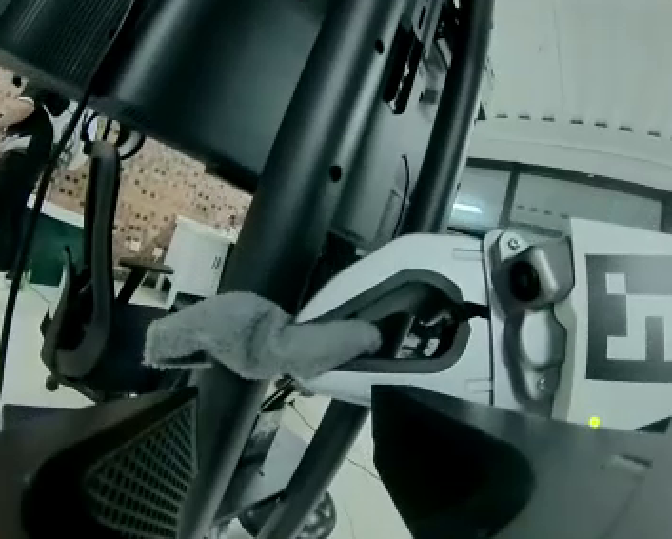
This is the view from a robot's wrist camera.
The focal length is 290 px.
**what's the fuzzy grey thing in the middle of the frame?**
It's a piece of soft grey cloth, like a towel or rag, bunched up and hanging to the left.

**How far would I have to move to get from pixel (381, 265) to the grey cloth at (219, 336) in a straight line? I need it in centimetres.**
9.0 centimetres

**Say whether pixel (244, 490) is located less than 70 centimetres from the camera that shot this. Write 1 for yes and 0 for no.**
1

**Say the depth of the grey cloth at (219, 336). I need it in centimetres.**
11.9 centimetres

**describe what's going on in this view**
A wrist camera looks past two dark gripper jaws at a bunched grey cloth by a white looped part with a black-and-white marker panel on the right. Thick dark poles and a big black panel run diagonally behind it. An office-type chair and a speckled brown wall are in the background on the left.

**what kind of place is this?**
Indoors, an office or lab-like room

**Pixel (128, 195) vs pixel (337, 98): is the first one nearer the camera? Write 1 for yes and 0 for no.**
0

